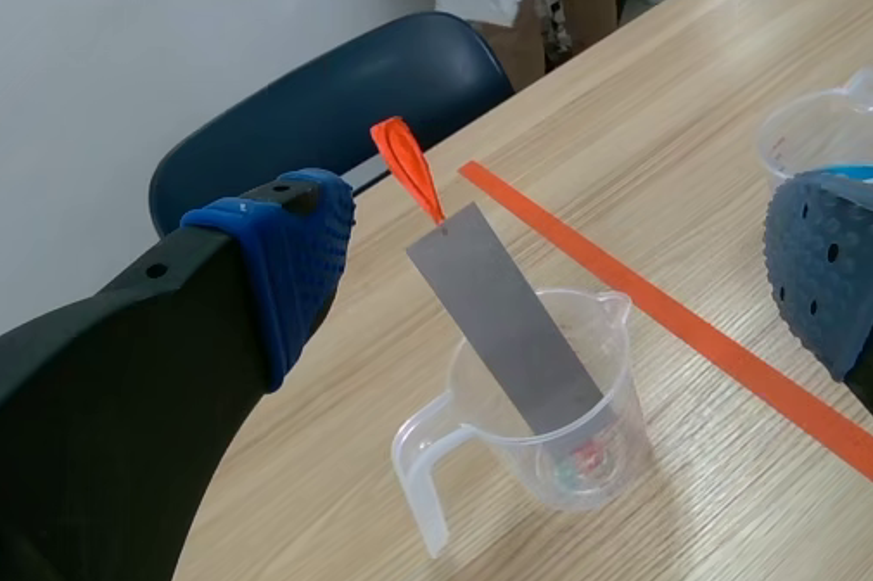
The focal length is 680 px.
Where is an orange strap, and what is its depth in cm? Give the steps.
Position in the image: (395, 139)
Edges: (384, 122), (440, 222)
Size in the image = sqrt((440 - 384)**2 + (222 - 122)**2) = 115 px
Actual size ~ 5.6 cm
Distance from the camera = focal length * actual size / size in the image = 680 * 5.6 / 115 = 33.1 cm
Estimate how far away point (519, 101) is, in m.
0.709
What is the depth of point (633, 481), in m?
0.352
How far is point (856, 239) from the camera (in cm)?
9.9
